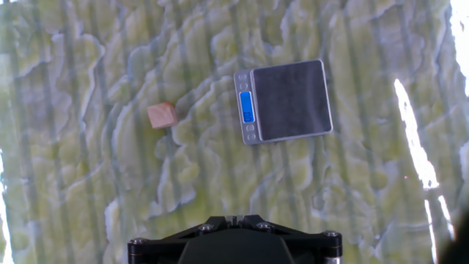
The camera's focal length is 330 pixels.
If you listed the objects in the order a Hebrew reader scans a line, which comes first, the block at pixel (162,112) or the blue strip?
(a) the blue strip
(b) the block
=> a
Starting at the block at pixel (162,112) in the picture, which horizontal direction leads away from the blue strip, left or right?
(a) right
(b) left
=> b
